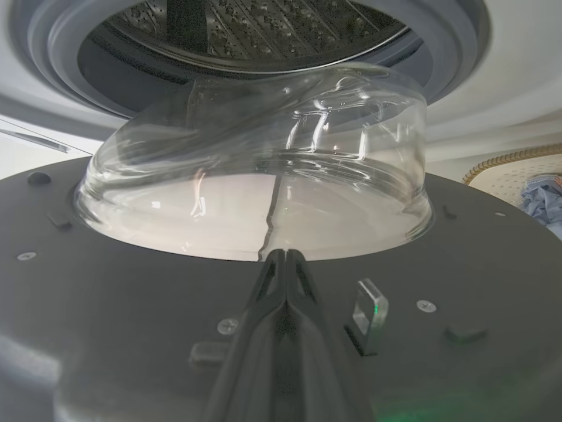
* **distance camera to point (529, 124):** 284 mm.
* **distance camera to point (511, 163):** 390 mm.
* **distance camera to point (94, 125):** 288 mm.
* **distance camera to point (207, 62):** 349 mm.
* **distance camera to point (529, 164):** 381 mm.
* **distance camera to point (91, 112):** 258 mm.
